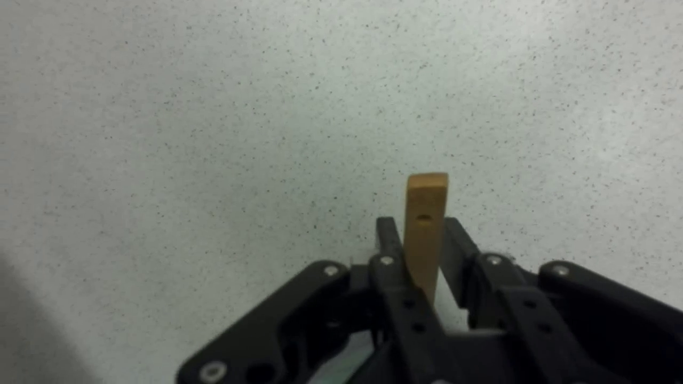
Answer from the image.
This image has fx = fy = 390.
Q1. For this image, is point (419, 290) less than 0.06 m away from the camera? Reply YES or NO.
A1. NO

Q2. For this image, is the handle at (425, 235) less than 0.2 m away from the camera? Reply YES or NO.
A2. YES

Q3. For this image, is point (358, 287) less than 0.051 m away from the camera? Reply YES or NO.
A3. NO

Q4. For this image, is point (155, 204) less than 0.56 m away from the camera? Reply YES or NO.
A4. YES

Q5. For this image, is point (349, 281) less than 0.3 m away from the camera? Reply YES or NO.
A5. YES

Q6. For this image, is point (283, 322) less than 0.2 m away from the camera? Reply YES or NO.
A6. YES

